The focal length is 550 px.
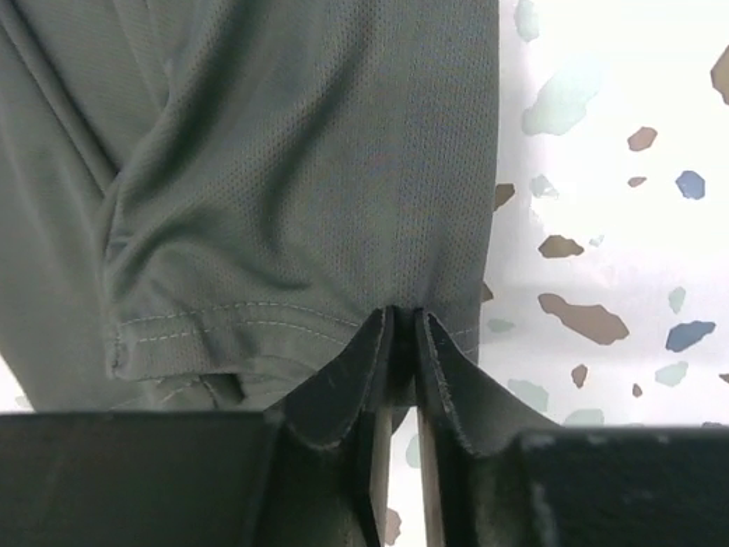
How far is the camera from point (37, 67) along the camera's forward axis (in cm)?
17.7

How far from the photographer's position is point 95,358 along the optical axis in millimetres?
211

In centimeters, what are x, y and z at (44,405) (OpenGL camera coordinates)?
(-12.4, -5.1, -22.4)

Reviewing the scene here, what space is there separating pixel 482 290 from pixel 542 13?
0.277 feet

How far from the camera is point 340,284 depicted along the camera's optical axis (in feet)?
0.564

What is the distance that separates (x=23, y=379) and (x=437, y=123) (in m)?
0.188

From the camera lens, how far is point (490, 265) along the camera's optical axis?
174 mm

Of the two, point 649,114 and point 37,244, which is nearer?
point 649,114

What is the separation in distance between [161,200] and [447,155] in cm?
9.0

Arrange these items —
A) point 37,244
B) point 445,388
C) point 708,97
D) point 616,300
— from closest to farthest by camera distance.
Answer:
point 445,388 → point 708,97 → point 616,300 → point 37,244

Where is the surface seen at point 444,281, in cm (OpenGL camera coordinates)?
(2.4, -0.2, -16.1)

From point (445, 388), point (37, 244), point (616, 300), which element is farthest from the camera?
point (37, 244)

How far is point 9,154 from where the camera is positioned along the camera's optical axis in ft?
0.623

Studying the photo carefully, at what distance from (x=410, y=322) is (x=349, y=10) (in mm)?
87

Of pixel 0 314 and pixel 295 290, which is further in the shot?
pixel 0 314

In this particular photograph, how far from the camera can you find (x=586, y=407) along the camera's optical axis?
0.185 m

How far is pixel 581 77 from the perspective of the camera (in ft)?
0.491

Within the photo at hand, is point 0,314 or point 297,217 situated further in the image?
point 0,314

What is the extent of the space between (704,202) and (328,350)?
0.125 metres

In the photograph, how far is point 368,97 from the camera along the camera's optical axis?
0.153 meters

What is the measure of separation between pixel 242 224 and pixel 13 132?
0.278 ft

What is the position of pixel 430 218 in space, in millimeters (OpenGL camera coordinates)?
(19, 15, -154)

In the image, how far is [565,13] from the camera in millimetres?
145
